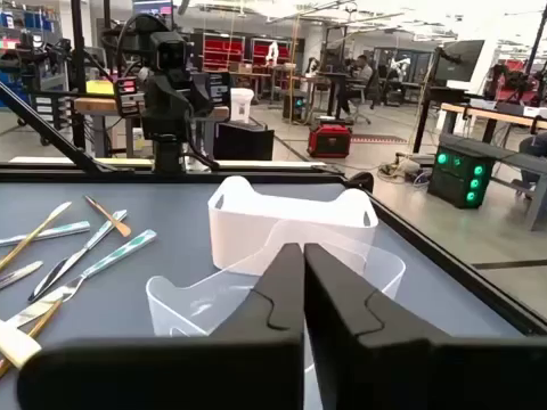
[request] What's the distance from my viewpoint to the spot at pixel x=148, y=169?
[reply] The depth of the spot at pixel x=148, y=169 is 0.77 m.
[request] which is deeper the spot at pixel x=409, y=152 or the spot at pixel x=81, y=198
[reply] Between the spot at pixel x=409, y=152 and the spot at pixel x=81, y=198, the more distant from the lens is the spot at pixel x=409, y=152.
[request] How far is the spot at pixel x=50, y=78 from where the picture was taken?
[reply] The spot at pixel x=50, y=78 lies at roughly 2.26 m from the camera.
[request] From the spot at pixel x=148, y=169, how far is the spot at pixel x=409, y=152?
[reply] Going straight from the spot at pixel x=148, y=169 to the spot at pixel x=409, y=152 covers 4.22 m.
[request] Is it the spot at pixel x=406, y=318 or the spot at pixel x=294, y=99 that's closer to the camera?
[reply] Of the spot at pixel x=406, y=318 and the spot at pixel x=294, y=99, the lower depth value goes to the spot at pixel x=406, y=318.
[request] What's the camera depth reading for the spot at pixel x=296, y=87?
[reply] Measured from the camera, the spot at pixel x=296, y=87 is 4.79 m away.
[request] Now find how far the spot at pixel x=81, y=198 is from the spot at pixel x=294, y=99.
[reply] The distance separating the spot at pixel x=294, y=99 and the spot at pixel x=81, y=198 is roughly 4.38 m.
